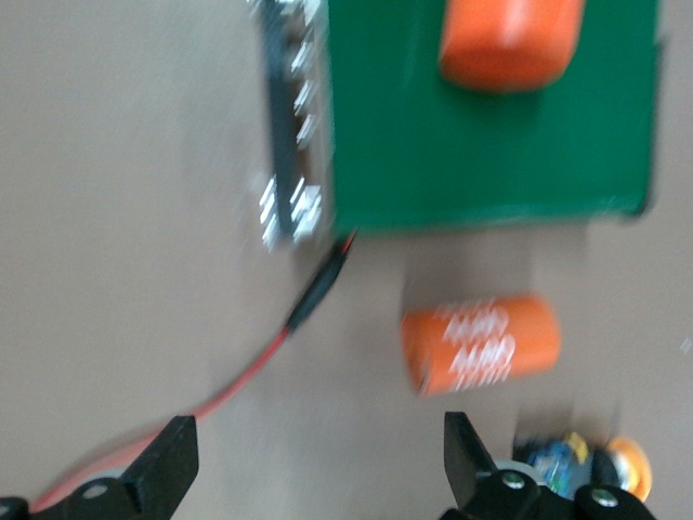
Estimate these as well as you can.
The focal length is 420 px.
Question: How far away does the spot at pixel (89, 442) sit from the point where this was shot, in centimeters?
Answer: 24.6 centimeters

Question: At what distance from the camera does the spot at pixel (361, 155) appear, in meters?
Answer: 0.177 meters

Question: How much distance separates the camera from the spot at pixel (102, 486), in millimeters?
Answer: 104 millimeters

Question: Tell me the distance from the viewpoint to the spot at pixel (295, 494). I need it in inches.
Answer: 10.6 inches

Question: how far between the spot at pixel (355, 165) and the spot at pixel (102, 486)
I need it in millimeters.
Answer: 138 millimeters

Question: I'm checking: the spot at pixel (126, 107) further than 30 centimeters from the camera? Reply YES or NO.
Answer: NO

